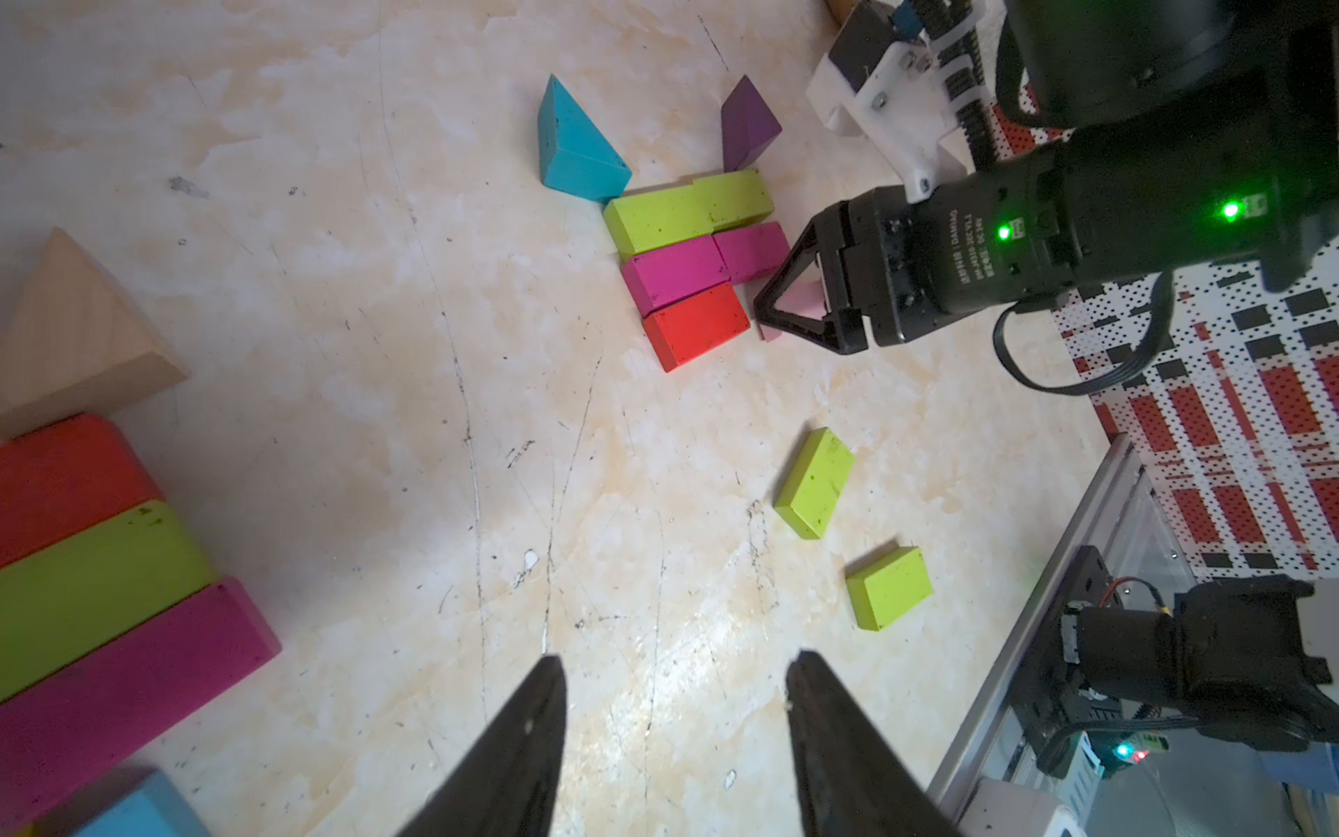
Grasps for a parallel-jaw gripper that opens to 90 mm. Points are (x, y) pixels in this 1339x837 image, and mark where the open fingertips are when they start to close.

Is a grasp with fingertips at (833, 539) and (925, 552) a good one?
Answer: No

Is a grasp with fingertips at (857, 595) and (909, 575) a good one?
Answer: No

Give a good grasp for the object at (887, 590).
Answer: [[872, 543], [897, 628]]

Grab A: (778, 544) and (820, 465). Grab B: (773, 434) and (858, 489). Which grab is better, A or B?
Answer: B

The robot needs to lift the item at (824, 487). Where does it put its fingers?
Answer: [[774, 434], [845, 523]]

